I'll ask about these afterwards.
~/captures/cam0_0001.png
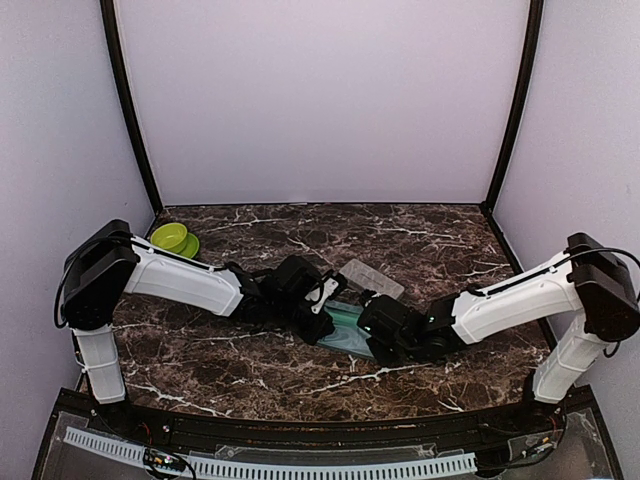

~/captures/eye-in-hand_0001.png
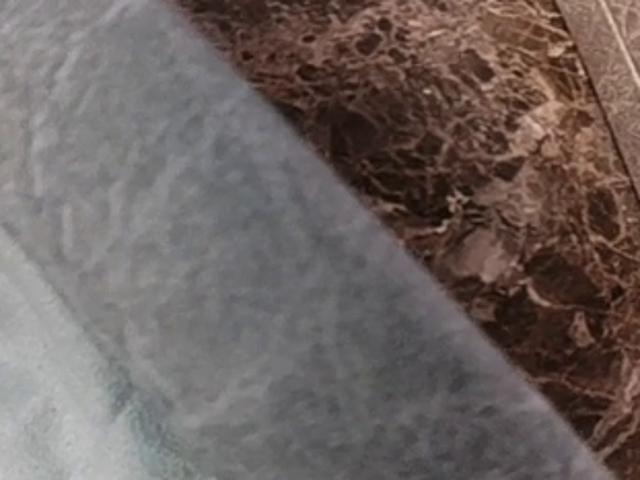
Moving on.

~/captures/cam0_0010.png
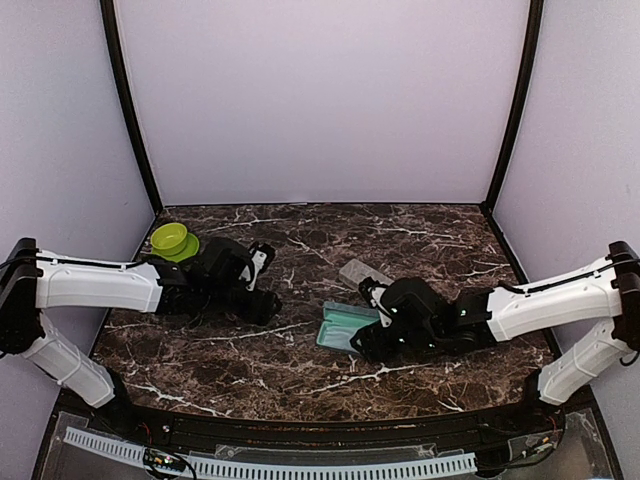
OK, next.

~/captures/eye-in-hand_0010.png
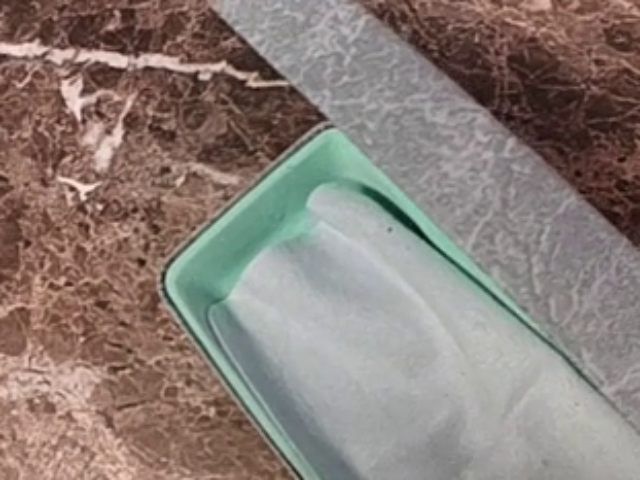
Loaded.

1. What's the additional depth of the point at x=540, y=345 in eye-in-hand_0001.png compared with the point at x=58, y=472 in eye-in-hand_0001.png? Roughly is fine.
2 cm
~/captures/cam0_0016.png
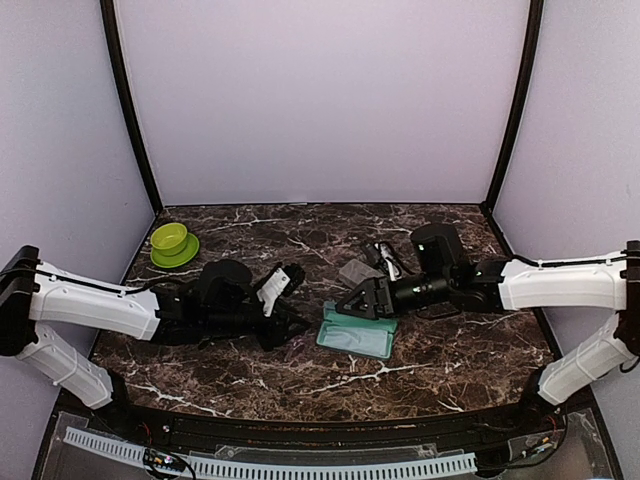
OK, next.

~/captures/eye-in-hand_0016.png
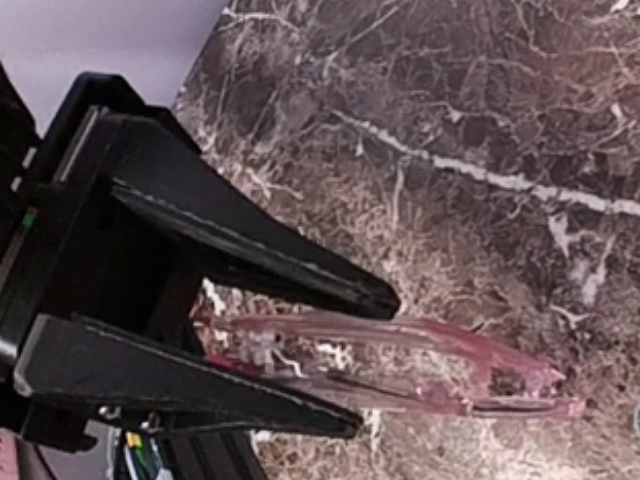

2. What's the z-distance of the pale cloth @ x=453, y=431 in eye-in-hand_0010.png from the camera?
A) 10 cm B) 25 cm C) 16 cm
C
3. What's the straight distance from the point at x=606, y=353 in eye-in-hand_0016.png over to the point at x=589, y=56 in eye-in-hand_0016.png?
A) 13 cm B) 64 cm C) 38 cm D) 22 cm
A
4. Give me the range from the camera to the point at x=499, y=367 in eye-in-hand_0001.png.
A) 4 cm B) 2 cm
A
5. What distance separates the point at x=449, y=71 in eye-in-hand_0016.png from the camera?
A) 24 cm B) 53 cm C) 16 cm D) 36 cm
D
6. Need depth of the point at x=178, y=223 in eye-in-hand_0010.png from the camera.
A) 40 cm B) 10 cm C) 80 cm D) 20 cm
D
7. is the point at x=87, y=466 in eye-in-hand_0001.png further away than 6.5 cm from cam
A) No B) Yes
B
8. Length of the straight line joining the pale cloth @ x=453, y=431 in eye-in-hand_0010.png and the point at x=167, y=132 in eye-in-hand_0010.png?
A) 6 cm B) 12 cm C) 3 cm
B
